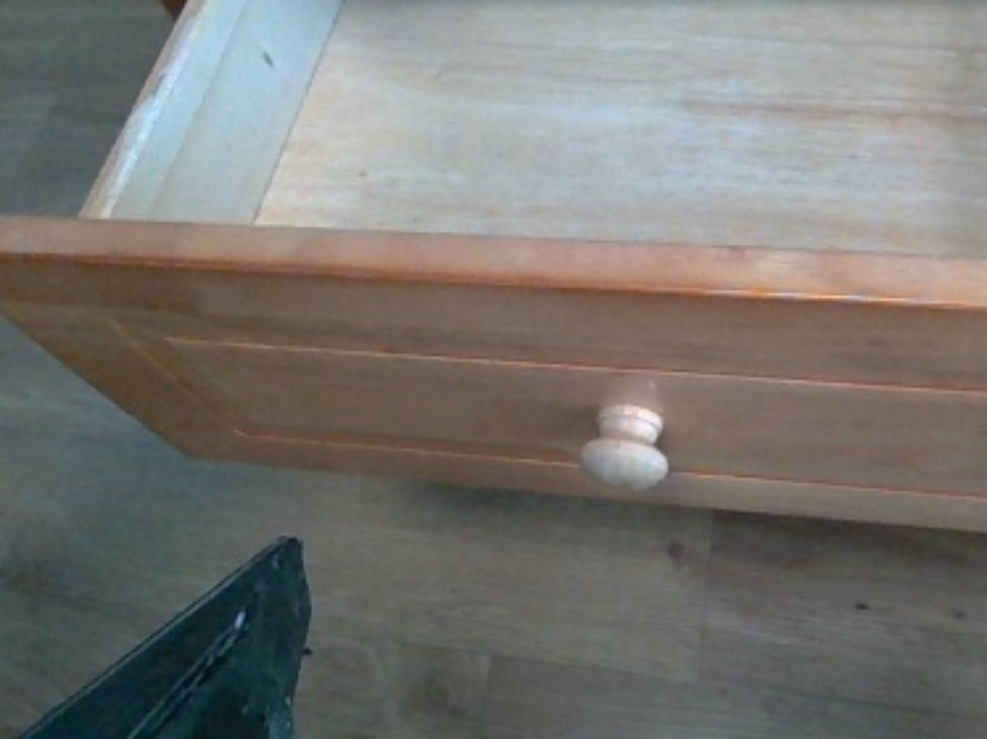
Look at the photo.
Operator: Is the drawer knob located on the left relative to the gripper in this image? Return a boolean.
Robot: true
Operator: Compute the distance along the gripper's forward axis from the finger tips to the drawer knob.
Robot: 6.0 inches
